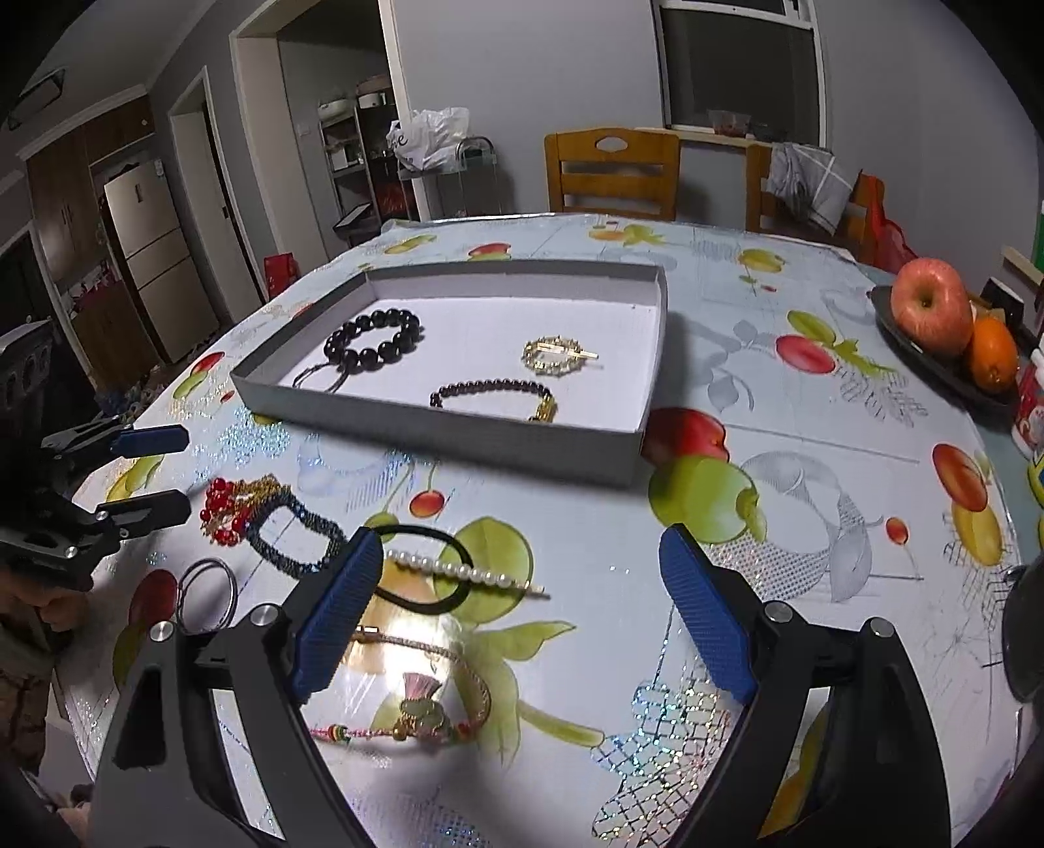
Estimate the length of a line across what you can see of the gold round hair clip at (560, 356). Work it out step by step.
True size: about 5.0 cm
Endpoints: (522, 356), (598, 356)
Size in pixels = 598 - 522 = 76 px
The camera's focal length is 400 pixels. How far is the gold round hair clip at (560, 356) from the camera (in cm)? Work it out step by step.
Distance from the camera = focal length * true size / size in pixels = 400 * 5.0 / 76 = 26.3 cm
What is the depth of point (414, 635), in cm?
13.8
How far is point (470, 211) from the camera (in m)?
1.367
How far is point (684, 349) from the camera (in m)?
0.260
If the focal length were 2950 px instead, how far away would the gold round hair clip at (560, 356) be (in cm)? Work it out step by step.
Distance from the camera = focal length * true size / size in pixels = 2950 * 5.0 / 76 = 194.1 cm
